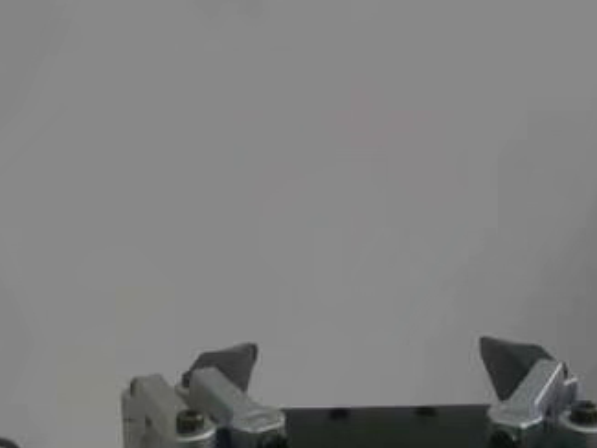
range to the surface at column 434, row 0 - 23.1 inches
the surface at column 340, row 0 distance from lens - 22.7 inches
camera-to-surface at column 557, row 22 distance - 23.7 inches
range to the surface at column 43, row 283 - 21.4 inches
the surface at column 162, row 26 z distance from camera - 22.0 inches
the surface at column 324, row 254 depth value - 22.5 inches
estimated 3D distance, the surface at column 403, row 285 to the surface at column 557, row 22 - 12.4 inches
